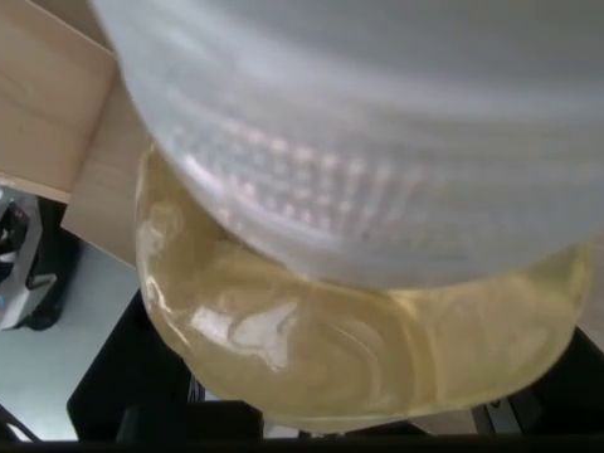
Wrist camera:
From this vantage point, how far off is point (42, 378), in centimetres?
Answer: Approximately 179.1 centimetres.
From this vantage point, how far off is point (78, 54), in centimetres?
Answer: Approximately 68.0 centimetres.
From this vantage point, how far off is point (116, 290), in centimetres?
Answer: Approximately 169.2 centimetres.
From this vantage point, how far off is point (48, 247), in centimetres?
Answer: Approximately 172.5 centimetres.
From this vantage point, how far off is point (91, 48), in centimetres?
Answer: Approximately 69.1 centimetres.
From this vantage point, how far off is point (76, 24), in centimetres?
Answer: Approximately 64.4 centimetres.
